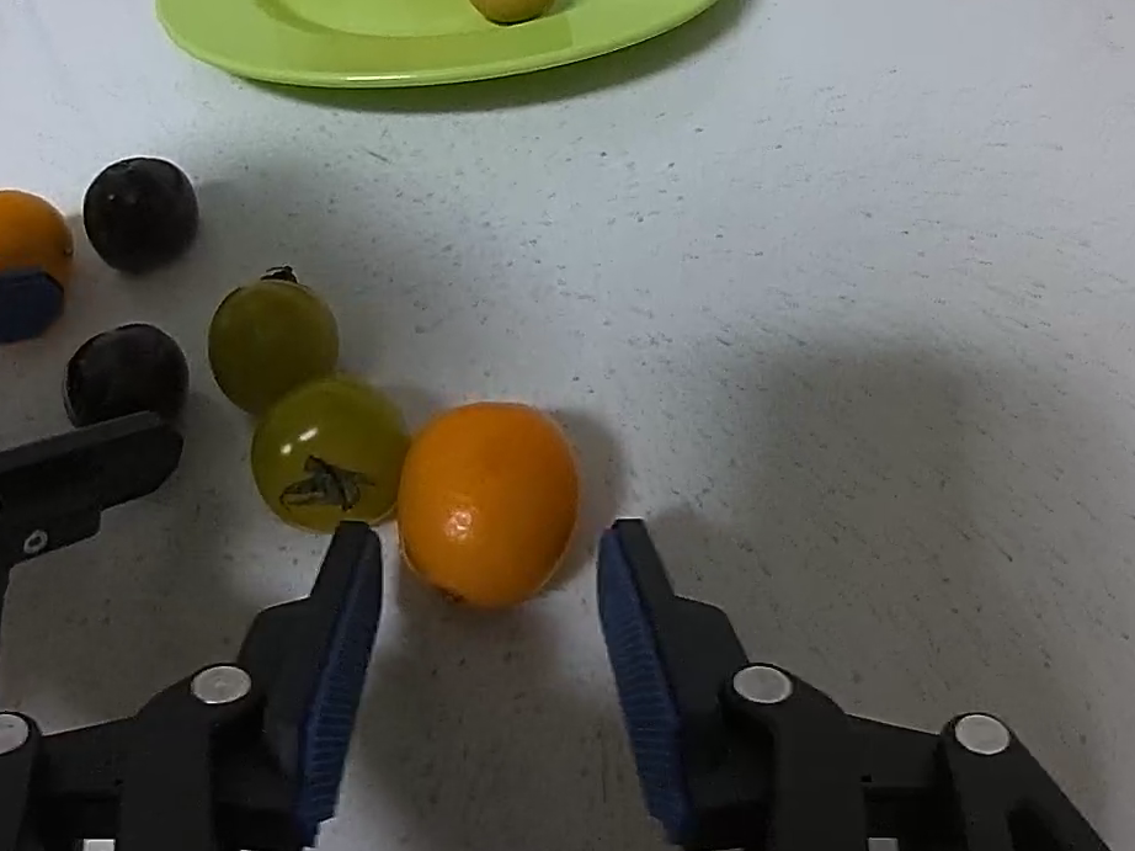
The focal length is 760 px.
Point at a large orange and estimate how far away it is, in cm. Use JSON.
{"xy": [488, 504], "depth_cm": 11.3}
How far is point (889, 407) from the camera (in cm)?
14.5
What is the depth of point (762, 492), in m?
0.138
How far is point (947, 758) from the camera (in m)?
0.060
